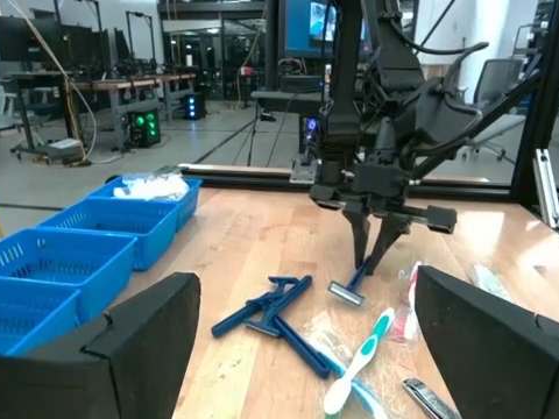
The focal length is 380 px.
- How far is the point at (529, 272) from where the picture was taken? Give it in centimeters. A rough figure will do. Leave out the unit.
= 48
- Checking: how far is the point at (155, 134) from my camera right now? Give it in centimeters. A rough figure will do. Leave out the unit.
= 452
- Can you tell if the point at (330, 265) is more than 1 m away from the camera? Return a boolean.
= False
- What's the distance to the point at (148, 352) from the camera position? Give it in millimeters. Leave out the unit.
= 70
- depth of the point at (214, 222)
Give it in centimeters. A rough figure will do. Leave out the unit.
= 62
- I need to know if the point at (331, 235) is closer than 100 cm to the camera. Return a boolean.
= True
